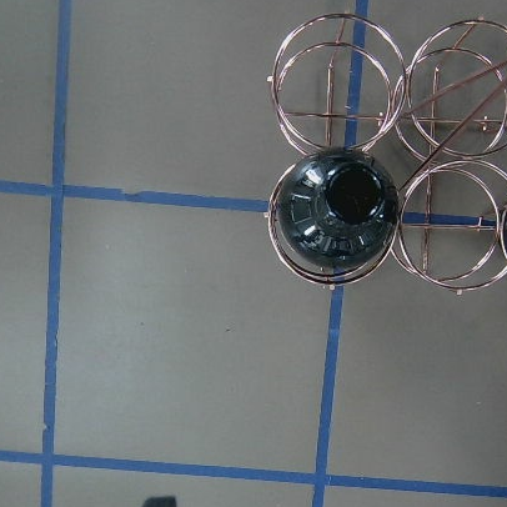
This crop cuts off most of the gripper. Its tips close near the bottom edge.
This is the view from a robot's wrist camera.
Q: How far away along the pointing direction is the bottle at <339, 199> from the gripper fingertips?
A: About 88 mm along the axis.
